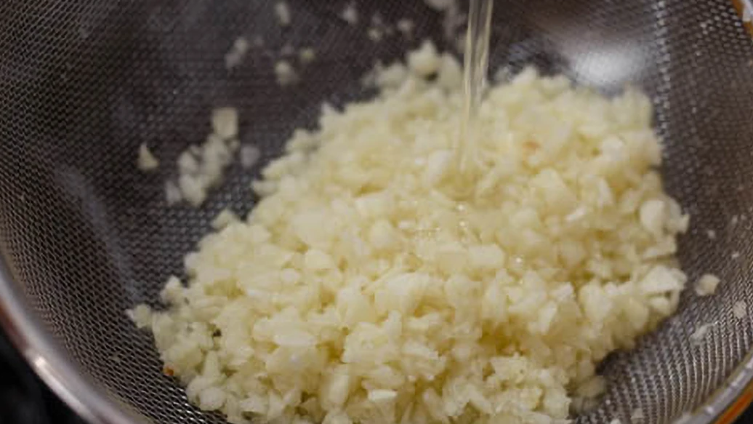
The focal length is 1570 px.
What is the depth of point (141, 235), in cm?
36.7
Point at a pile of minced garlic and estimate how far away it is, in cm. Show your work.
Pixel: (431, 270)
Edges: (178, 375), (658, 179)
Apparent size = √((658 - 178)² + (375 - 179)²) = 518 px
Actual size ≈ 11.4 cm
Depth = focal length × actual size / apparent size = 1570 × 11.4 / 518 = 34.6 cm
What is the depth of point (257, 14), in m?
0.394
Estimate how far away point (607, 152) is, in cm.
36.0
